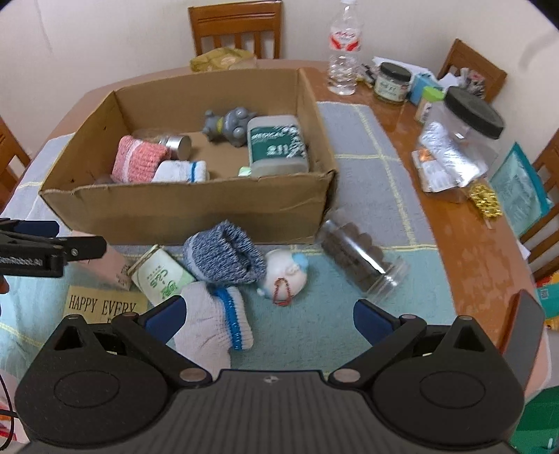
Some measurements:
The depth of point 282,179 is 18.5 centimetres.
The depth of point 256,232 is 24.6 centimetres.
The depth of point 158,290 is 22.6 centimetres.
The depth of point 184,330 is 19.2 centimetres.
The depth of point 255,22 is 78.5 centimetres.
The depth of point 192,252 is 21.8 centimetres.
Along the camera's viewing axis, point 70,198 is 18.7 centimetres out.
